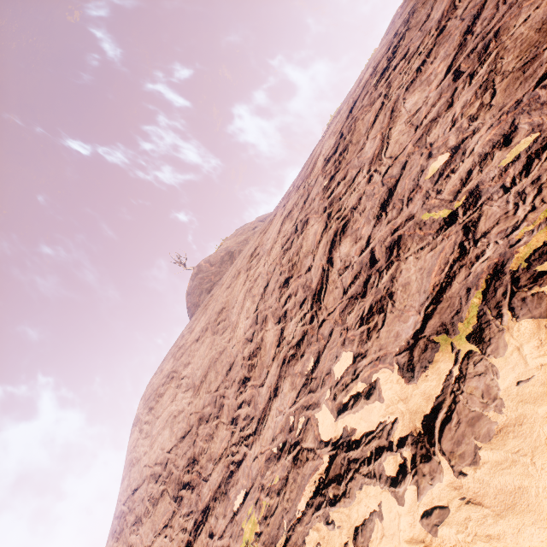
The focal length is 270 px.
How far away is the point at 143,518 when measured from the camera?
8.62 metres

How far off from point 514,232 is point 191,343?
13.3m

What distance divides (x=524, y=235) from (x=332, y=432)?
114 inches

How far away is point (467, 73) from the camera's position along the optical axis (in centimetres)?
392

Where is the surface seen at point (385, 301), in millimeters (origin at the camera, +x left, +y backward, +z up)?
(-1494, -3635, -369)

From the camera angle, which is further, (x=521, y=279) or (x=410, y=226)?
(x=410, y=226)

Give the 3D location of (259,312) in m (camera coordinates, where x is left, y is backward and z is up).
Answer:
(0.44, -8.51, -1.21)

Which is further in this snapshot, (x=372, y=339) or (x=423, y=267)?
(x=372, y=339)

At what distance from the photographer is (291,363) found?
577 centimetres

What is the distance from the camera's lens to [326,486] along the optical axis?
2.94m

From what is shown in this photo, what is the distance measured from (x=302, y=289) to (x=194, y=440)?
6.31 meters

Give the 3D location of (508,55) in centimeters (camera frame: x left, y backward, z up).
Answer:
(-284, -331, 263)

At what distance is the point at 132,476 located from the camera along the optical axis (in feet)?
35.6

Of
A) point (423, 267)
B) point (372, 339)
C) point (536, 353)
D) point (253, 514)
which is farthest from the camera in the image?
point (253, 514)

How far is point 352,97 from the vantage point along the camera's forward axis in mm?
8883

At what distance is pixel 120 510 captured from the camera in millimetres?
10250

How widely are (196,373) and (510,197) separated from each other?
11.3 metres

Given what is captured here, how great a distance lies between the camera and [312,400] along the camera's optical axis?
4.32m

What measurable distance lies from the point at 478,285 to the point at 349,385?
1.96 m

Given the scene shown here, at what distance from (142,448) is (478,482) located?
13.4 metres

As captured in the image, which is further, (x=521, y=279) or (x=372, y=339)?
(x=372, y=339)

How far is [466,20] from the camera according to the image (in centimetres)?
456

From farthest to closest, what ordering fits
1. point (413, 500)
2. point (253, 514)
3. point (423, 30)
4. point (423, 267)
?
point (423, 30)
point (253, 514)
point (423, 267)
point (413, 500)
